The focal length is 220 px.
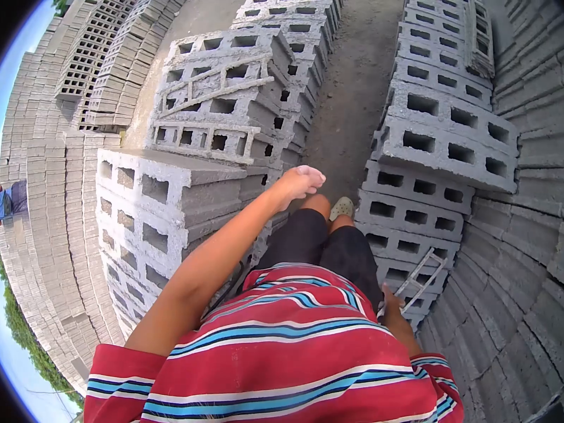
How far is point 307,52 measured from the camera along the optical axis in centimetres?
59.2

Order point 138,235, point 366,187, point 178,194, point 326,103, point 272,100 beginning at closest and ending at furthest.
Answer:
point 178,194, point 138,235, point 272,100, point 366,187, point 326,103

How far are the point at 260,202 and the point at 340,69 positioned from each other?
105.9cm

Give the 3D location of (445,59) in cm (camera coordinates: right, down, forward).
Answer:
(57.6, -56.5, 46.7)

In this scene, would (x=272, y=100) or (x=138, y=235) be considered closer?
(x=138, y=235)

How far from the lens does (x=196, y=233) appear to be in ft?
1.160

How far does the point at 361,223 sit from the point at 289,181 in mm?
397

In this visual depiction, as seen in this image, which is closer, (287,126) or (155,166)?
(155,166)

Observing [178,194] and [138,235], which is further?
[138,235]

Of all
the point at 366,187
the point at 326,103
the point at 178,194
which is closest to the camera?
the point at 178,194

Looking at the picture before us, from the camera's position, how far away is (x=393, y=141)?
1.374ft

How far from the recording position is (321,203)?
635 millimetres

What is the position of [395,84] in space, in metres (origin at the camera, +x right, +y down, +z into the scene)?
(0.260, -0.303, 0.393)

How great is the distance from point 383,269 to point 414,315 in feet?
0.846

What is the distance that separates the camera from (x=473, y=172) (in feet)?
1.157

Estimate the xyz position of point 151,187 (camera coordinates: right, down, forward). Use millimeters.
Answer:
(-265, -50, 381)

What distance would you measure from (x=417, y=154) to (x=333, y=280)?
330 mm

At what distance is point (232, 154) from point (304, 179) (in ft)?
0.716

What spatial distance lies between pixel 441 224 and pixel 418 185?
0.159 m

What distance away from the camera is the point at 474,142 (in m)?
0.343

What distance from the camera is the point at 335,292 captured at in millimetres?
263

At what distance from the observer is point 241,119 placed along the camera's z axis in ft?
1.588

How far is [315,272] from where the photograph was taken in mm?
372
